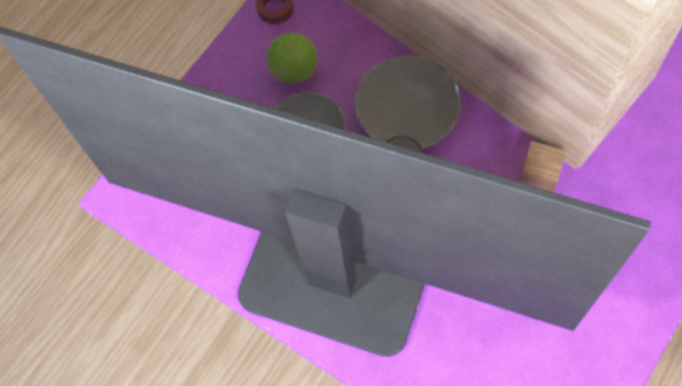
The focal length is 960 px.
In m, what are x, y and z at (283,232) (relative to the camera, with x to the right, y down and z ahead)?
(-0.067, 0.046, 1.126)

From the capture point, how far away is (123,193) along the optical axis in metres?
1.276

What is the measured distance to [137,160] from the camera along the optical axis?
1062 millimetres

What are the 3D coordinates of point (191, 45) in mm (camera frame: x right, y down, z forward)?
(-335, -330, 2154)

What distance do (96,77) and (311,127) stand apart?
0.211 meters

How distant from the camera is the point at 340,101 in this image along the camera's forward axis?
1307mm

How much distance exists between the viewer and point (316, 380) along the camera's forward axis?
73.72 inches

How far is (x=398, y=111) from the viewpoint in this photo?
129.2cm

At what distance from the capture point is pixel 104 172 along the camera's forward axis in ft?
3.784

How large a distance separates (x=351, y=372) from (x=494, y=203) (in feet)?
1.415

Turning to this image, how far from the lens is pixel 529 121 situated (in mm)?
1240

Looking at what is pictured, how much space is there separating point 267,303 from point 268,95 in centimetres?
29.4

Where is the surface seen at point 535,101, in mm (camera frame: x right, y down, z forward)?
(243, -114, 1185)

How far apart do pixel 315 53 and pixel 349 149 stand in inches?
19.47

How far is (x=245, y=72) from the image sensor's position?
1331mm

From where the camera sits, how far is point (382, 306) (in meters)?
1.192
